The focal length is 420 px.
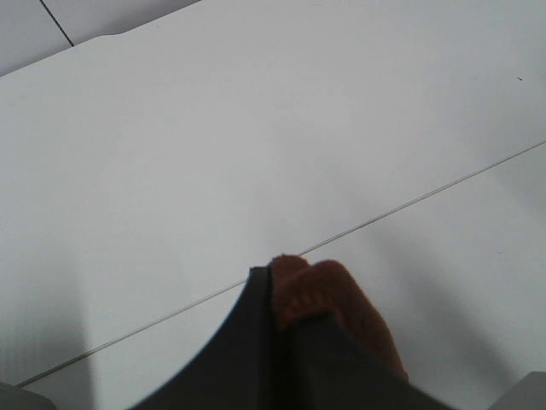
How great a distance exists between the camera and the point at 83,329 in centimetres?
48.9

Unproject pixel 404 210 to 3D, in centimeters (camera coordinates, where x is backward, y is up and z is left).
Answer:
(-48.8, -2.8, -15.4)

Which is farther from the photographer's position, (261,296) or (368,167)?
(368,167)

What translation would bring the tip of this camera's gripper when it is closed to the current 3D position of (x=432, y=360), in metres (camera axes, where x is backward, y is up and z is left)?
(-0.275, -0.131, -0.150)

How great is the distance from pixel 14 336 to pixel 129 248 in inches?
6.36

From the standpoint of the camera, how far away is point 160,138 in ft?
2.094

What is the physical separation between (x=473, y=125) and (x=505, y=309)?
233 mm

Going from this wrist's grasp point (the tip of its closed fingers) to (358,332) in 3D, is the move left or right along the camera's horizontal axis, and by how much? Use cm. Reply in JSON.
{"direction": "right", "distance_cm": 2.1}

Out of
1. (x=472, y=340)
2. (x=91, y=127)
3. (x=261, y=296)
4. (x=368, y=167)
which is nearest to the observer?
(x=261, y=296)

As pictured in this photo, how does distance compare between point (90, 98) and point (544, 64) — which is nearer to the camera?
point (544, 64)

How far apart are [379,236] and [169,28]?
57.5 centimetres

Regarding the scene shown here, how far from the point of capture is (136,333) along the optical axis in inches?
18.63

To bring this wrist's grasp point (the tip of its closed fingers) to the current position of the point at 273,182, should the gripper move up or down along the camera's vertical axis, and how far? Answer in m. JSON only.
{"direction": "up", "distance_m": 0.037}

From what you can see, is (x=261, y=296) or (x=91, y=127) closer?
(x=261, y=296)

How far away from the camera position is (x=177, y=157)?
61.0 centimetres

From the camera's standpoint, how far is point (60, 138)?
0.686 meters

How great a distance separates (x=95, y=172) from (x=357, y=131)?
385mm

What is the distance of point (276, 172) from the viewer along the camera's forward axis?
1.829ft

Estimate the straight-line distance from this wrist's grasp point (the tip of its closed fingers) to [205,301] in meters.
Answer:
0.377

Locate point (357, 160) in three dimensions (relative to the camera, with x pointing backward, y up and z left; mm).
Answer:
(-541, 34, -110)

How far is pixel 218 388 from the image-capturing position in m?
0.064

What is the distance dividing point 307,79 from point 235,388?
616 millimetres

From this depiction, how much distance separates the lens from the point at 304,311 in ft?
0.297

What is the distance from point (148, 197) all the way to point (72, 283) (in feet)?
0.460

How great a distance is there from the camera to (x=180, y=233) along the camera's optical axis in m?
0.534

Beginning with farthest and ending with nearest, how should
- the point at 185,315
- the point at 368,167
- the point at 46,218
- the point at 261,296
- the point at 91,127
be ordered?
1. the point at 91,127
2. the point at 46,218
3. the point at 368,167
4. the point at 185,315
5. the point at 261,296

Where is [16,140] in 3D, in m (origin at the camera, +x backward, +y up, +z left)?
(-0.707, 0.076, 0.424)
